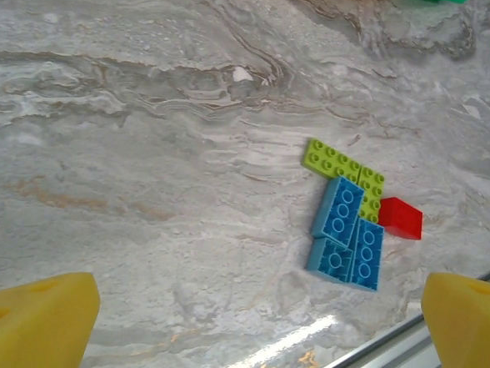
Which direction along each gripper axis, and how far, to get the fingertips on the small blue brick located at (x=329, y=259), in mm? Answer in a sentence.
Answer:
It's 64 mm right, 131 mm down and 163 mm forward.
